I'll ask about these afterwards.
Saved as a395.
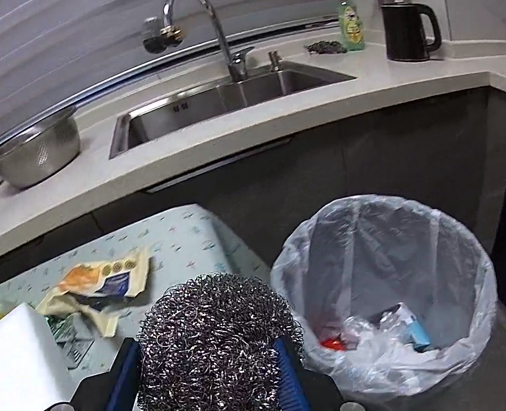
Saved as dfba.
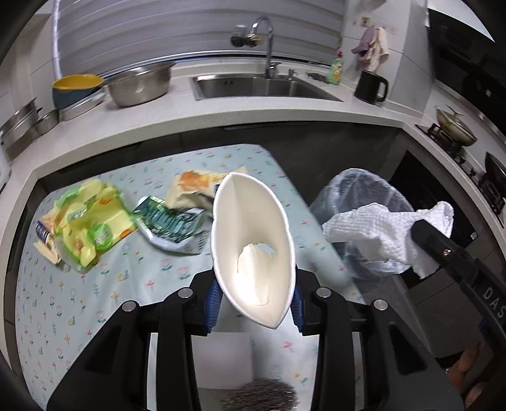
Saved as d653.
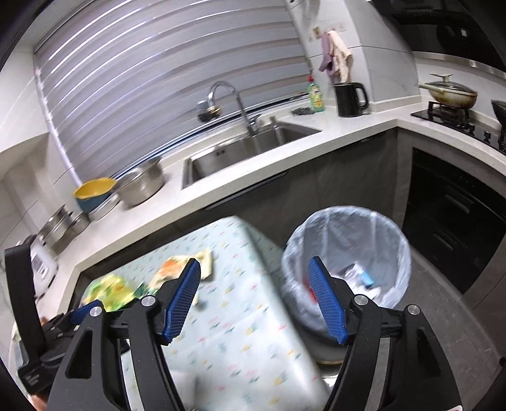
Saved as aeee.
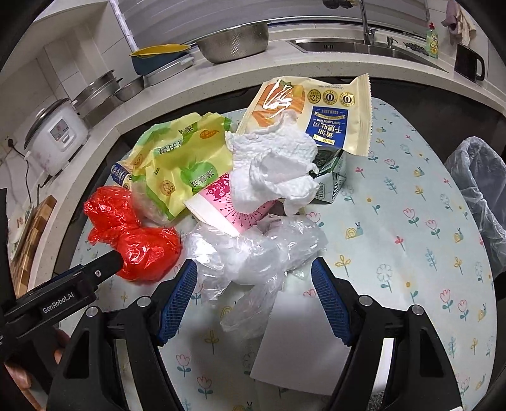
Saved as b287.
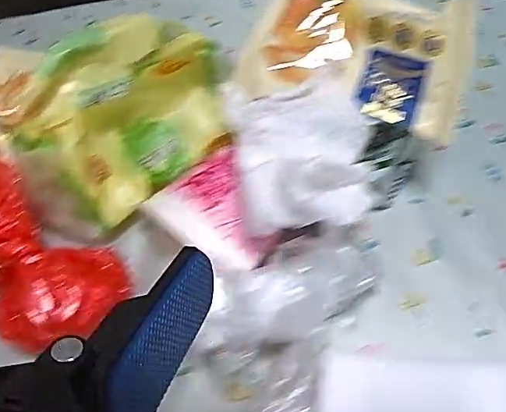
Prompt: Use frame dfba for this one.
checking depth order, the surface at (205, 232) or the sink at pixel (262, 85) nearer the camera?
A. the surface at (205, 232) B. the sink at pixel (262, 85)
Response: A. the surface at (205, 232)

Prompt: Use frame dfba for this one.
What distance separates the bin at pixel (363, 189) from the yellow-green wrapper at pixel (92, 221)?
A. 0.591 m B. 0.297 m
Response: A. 0.591 m

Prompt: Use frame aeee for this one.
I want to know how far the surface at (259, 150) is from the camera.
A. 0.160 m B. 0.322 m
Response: A. 0.160 m

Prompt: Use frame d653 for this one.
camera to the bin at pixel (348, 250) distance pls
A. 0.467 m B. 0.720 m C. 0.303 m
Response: A. 0.467 m

